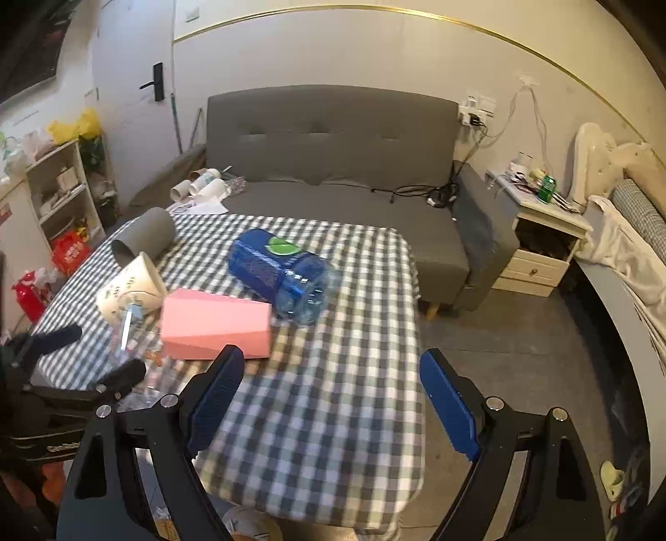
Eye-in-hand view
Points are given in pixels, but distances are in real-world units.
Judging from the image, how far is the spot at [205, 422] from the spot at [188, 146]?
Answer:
approx 61.7 inches
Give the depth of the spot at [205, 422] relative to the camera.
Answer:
Its depth is about 2.6 inches.
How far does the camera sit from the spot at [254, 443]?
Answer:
Looks like 6.5 inches.
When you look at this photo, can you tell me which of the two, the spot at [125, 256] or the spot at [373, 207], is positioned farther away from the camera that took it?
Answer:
I'd go with the spot at [373, 207].
